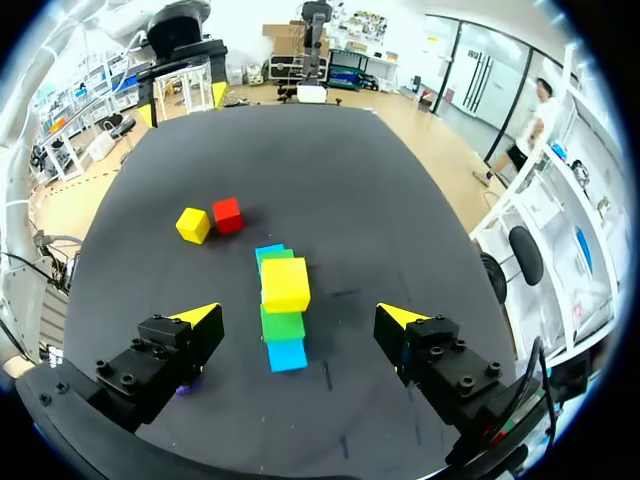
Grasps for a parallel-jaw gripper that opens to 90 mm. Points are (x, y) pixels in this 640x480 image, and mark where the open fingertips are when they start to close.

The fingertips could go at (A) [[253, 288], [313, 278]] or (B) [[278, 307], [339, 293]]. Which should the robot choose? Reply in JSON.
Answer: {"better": "A", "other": "finger_hits_object"}

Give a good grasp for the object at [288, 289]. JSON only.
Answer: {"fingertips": [[251, 307], [320, 305]]}

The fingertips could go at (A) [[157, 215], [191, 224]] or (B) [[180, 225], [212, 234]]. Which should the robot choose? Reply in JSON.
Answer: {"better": "B", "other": "finger_hits_object"}

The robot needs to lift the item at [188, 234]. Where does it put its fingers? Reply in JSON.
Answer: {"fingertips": [[183, 253], [205, 208]]}

